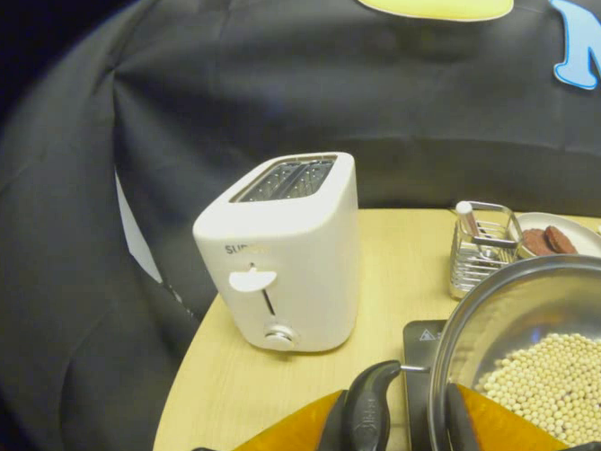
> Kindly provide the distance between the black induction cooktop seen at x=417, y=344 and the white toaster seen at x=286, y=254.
~154 mm.
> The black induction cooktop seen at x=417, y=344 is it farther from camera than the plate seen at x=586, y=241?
No.
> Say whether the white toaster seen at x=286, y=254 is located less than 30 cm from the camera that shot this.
Yes.
